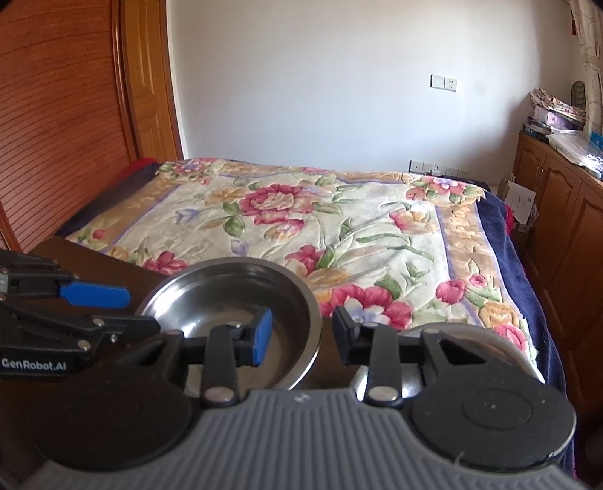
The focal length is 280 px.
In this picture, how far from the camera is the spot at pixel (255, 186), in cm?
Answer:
Looks like 104.2cm.
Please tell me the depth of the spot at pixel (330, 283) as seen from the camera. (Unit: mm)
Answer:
I'd estimate 622mm.
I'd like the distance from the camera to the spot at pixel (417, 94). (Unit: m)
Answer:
About 1.420m from the camera.
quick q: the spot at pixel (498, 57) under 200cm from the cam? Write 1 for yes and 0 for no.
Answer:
1
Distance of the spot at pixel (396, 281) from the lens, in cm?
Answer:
The spot at pixel (396, 281) sits about 61.6cm away.
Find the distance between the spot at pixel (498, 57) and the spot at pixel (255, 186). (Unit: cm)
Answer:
Best guess: 164.1cm.
